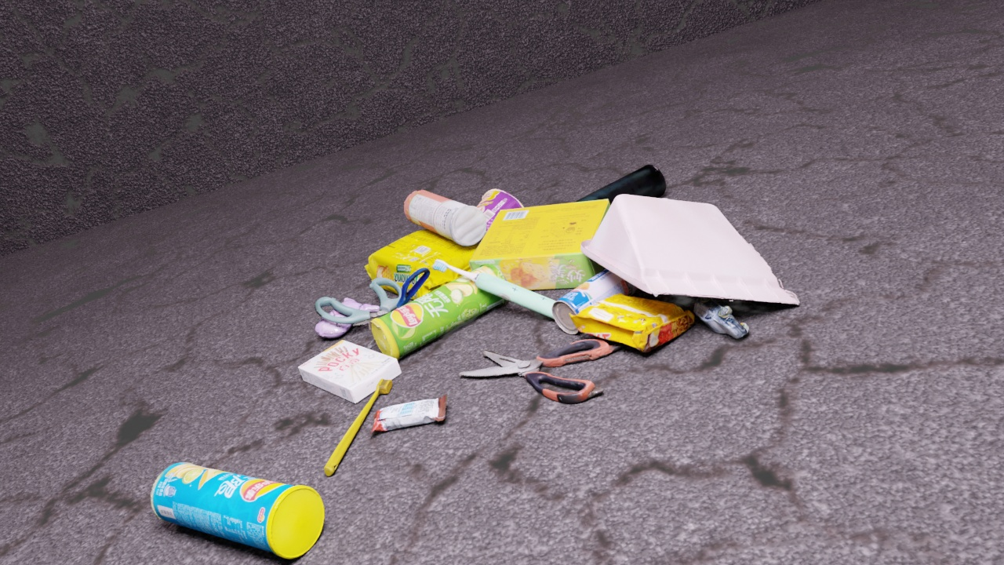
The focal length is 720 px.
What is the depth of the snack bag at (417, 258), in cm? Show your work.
Opposite edges: (365, 268), (474, 247)
Real span across the view ≈ 20.5 cm
Span in the image = √((474 - 365)² + (268 - 247)²) = 111 px
Depth = focal length · real span / span in the image = 720 · 20.5 / 111 = 133.0 cm
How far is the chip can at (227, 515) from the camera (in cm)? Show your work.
Opposite edges: (150, 492), (323, 526)
Real span across the view ≈ 19.2 cm
Span in the image = √((323 - 150)² + (526 - 492)²) = 176 px
Depth = focal length · real span / span in the image = 720 · 19.2 / 176 = 78.5 cm
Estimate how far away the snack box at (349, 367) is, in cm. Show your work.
Opposite edges: (298, 367), (400, 372)
Real span across the view ≈ 15.2 cm
Span in the image = √((400 - 298)² + (372 - 367)²) = 102 px
Depth = focal length · real span / span in the image = 720 · 15.2 / 102 = 107.3 cm
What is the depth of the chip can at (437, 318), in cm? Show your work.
Opposite edges: (380, 351), (494, 295)
Real span across the view ≈ 19.4 cm
Span in the image = √((494 - 380)² + (351 - 295)²) = 127 px
Depth = focal length · real span / span in the image = 720 · 19.4 / 127 = 110.0 cm
